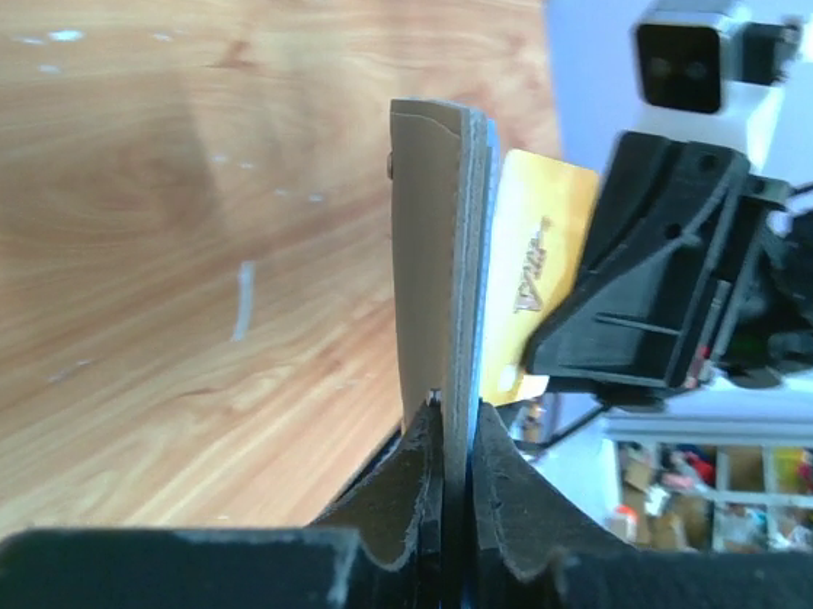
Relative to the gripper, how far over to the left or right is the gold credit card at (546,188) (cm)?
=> I'd say 2.7 cm right.
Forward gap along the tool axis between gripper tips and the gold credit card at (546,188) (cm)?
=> I'd say 8.5 cm.
